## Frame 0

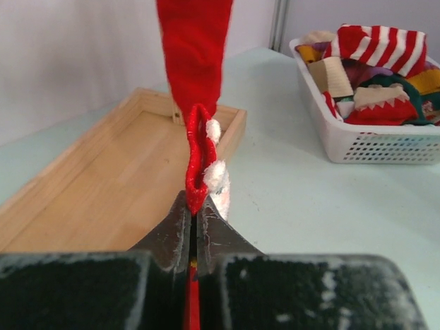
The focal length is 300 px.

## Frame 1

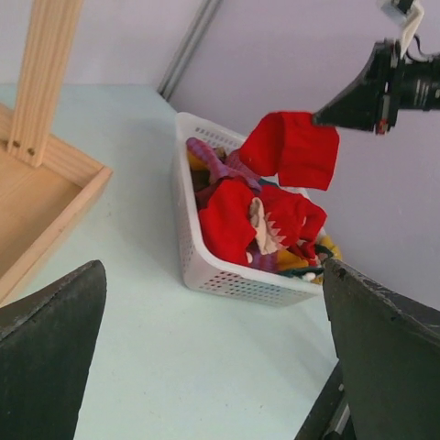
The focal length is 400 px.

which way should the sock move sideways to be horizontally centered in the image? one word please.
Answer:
left
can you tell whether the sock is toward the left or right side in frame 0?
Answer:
right
